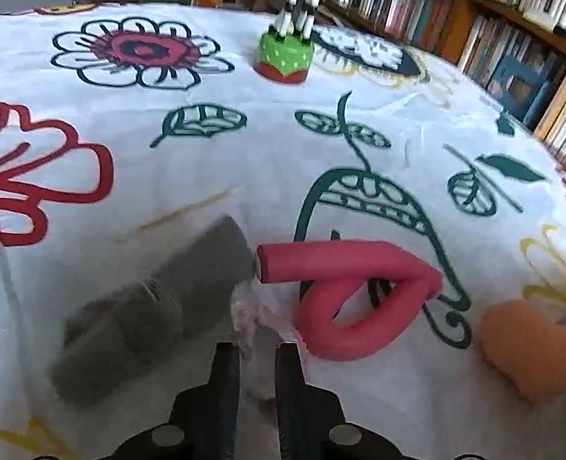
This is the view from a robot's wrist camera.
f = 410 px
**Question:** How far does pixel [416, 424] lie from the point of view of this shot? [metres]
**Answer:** 0.14

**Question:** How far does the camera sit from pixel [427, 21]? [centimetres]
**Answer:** 116

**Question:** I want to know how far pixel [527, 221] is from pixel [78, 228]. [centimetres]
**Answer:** 30

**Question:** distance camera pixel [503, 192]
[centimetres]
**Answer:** 30

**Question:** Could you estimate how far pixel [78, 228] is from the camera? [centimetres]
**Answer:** 16

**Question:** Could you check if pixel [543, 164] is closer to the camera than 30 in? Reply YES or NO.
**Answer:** YES

